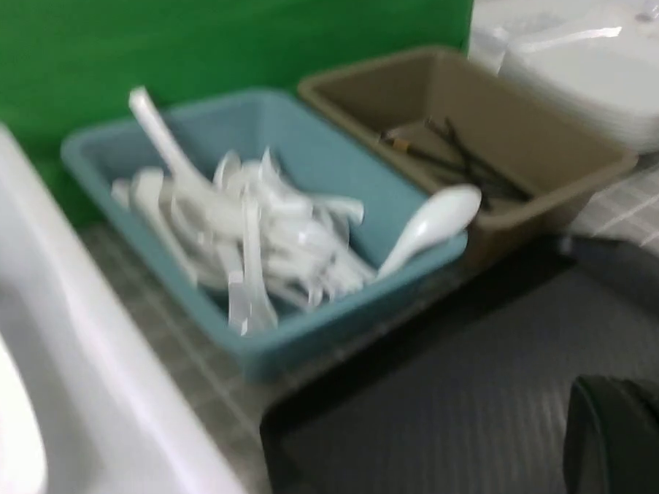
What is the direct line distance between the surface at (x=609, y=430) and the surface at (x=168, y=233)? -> 19.6 inches
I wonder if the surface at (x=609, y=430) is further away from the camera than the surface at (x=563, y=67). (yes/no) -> No
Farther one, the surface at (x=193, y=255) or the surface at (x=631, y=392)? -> The surface at (x=193, y=255)
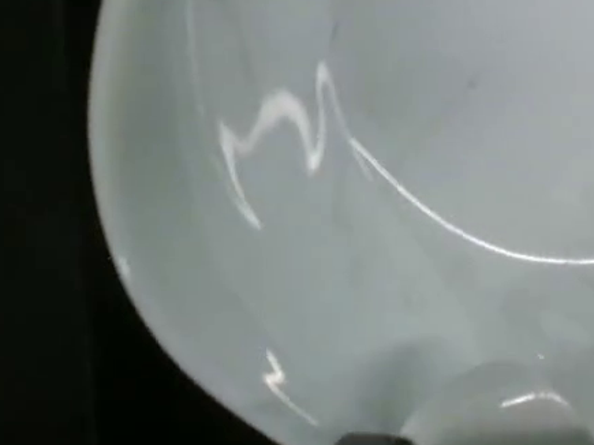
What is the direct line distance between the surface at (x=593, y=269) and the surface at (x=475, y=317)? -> 0.6 inches
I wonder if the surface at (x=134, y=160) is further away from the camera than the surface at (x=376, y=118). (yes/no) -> No
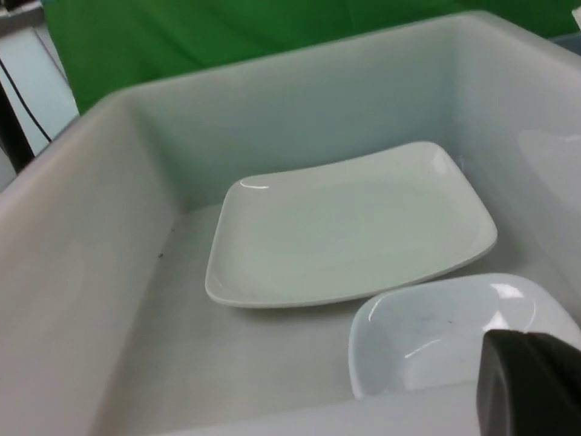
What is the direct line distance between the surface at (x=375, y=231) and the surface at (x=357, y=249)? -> 1.2 inches
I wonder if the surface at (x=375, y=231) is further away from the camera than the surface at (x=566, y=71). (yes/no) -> Yes
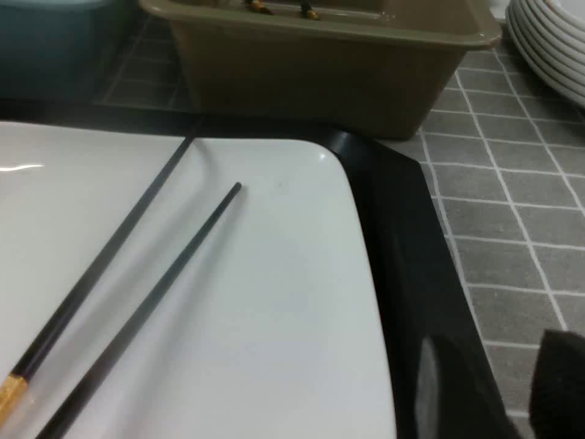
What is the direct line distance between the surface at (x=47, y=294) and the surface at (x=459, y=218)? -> 9.6 inches
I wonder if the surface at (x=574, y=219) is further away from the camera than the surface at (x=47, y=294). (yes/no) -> Yes
